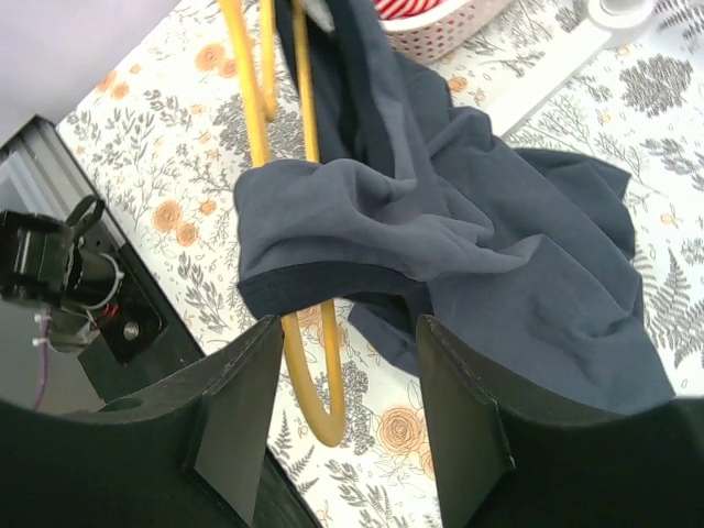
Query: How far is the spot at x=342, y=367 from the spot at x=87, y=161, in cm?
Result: Somewhere around 45.0cm.
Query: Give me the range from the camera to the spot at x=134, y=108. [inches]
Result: It's roughly 22.6in from the lens.
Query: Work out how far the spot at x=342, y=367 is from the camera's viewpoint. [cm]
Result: The depth is 40.8cm.
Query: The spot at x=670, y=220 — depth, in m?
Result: Roughly 0.361m from the viewpoint.
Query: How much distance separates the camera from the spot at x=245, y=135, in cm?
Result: About 50.8cm.
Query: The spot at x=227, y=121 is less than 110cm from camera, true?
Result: Yes
